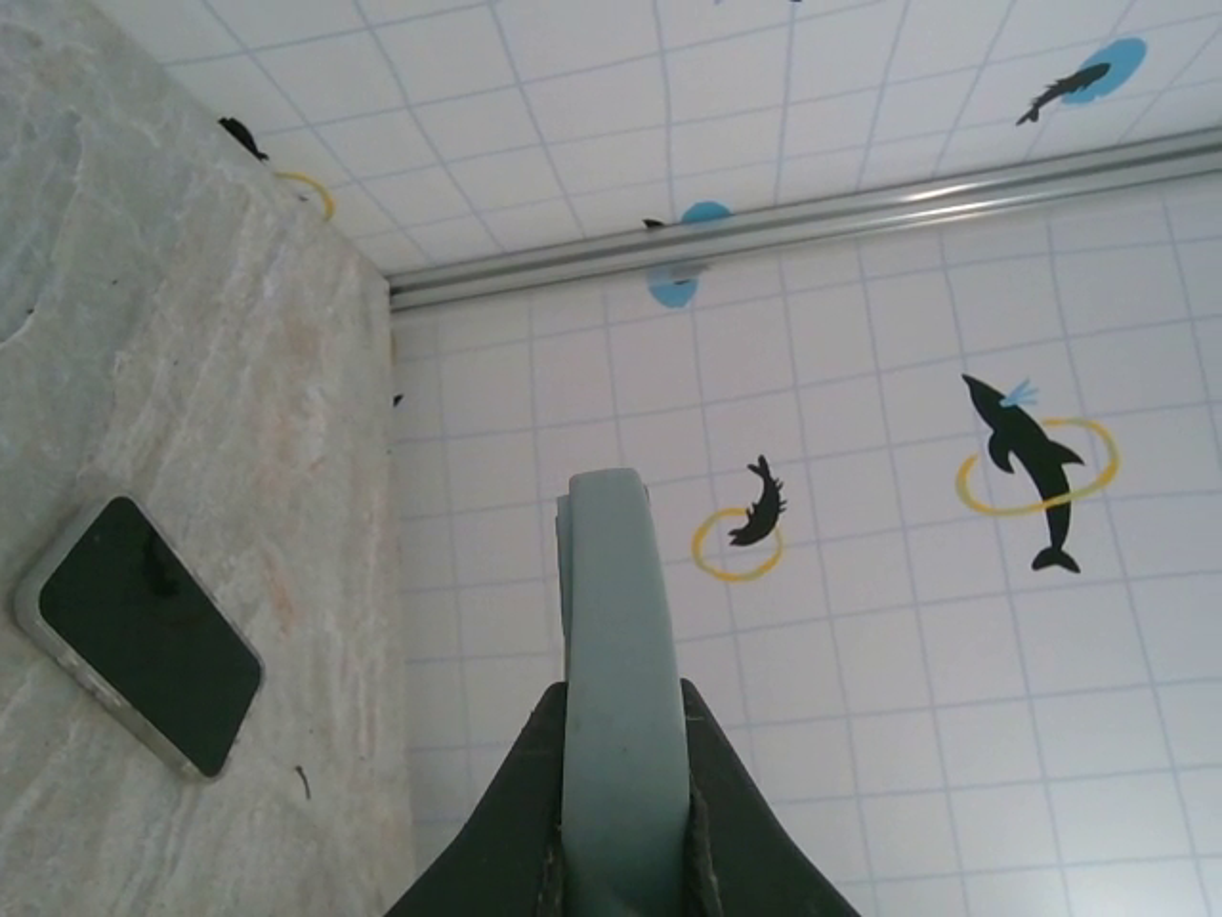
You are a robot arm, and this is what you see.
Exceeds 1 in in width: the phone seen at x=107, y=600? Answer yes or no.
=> Yes.
